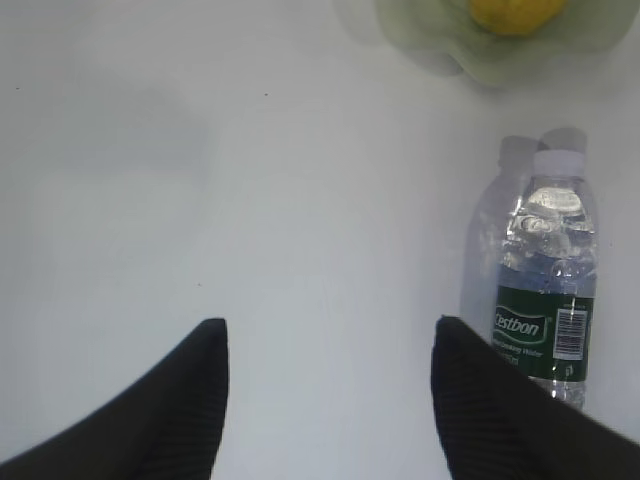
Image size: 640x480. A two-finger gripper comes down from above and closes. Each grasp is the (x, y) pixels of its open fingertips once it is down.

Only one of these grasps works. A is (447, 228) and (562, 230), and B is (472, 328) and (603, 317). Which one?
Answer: B

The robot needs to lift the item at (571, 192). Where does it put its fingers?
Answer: [[486, 261], [604, 278]]

